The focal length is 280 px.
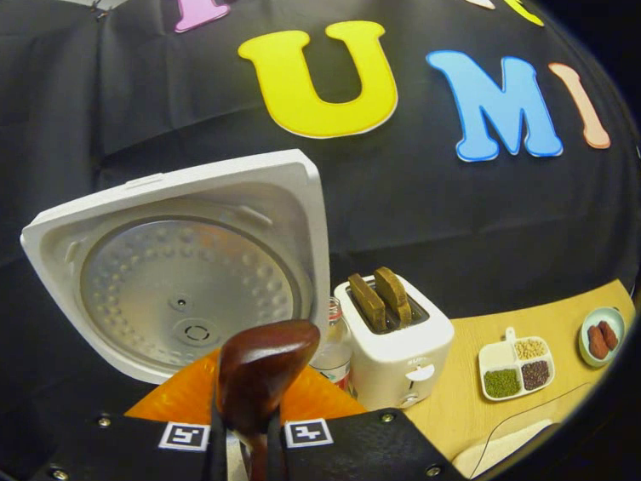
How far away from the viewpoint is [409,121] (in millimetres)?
515

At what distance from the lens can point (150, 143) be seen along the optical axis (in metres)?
0.54

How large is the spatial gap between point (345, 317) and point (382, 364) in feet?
0.32

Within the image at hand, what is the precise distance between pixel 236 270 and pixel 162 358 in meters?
0.13

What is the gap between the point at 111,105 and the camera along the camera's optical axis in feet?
1.62

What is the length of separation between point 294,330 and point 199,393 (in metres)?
0.05

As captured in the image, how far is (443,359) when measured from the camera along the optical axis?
0.29 meters

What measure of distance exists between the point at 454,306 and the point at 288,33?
2.684 feet

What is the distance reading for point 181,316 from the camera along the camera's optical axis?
186 millimetres

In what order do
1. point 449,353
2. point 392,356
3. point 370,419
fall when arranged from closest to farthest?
point 370,419 < point 392,356 < point 449,353

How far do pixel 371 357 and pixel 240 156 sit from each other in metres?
0.52

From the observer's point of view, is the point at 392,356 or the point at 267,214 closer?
the point at 267,214

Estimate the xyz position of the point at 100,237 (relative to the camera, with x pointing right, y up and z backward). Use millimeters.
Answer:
(-140, 1, -137)

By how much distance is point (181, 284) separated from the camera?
0.18m

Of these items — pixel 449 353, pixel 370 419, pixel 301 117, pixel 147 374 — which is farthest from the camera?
pixel 301 117

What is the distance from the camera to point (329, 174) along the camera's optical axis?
56.7 cm

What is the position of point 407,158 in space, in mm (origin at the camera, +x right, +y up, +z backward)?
(192, 187, -540)

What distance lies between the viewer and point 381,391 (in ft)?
0.95

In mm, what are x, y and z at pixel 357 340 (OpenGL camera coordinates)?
(49, -131, -306)

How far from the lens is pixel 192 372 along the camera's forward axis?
0.334 feet

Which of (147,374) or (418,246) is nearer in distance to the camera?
(147,374)

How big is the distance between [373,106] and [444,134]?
0.17 metres

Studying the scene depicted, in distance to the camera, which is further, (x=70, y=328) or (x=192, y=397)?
(x=70, y=328)
